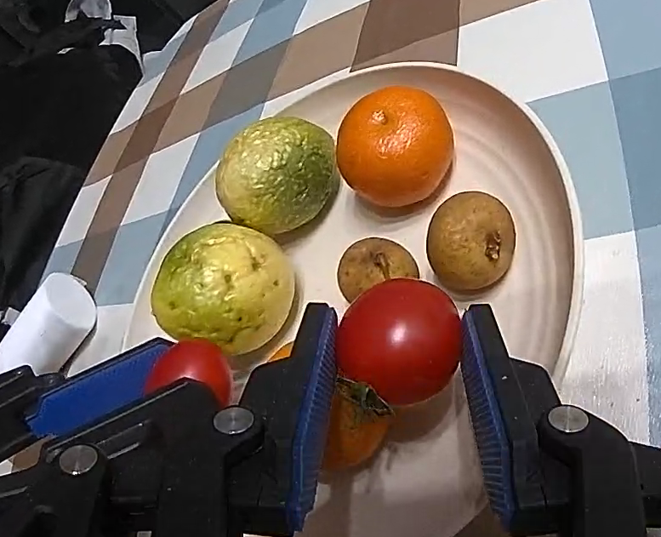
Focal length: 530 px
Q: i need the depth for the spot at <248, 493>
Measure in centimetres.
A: 7.4 cm
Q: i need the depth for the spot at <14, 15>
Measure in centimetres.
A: 234.9 cm
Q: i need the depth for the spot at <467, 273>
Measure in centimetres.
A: 15.6 cm
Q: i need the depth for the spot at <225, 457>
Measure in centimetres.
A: 7.6 cm
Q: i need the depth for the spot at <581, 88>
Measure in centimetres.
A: 18.4 cm
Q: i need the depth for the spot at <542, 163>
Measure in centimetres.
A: 15.5 cm
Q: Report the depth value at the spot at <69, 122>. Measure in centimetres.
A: 74.4 cm
